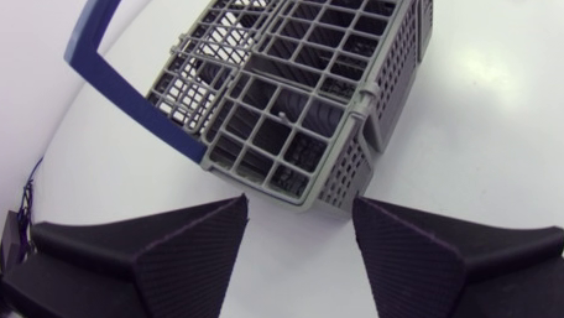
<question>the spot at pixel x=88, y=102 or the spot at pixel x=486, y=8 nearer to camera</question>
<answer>The spot at pixel x=486, y=8</answer>
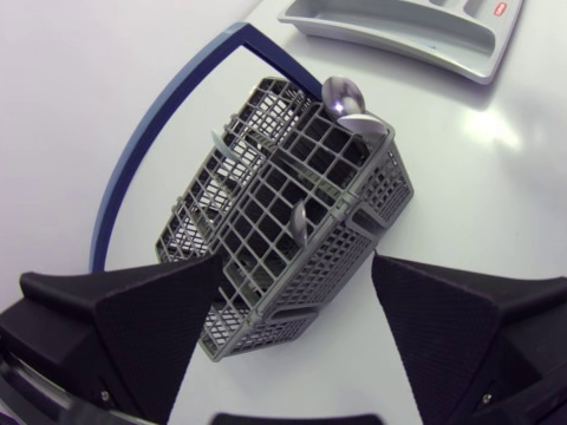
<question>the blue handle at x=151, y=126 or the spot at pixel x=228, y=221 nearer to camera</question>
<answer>The blue handle at x=151, y=126</answer>
